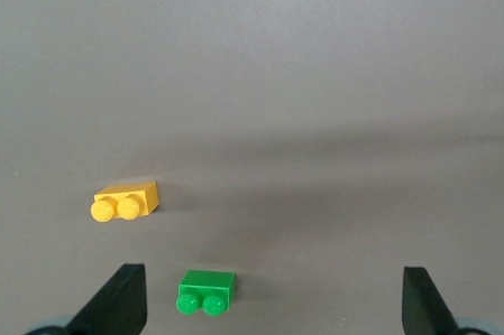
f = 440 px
In a y-up frame laid over the photo, is the y component of the offset vector from the green brick seen at 207,290 toward the yellow block seen at 133,201 positive or negative?
positive
Pushing the yellow block seen at 133,201 from its left side in the image, would it travel toward the middle or the edge of the photo?
the middle
In a left-to-right scan of the image, is the yellow block seen at 133,201 met after or before the midpoint?
before
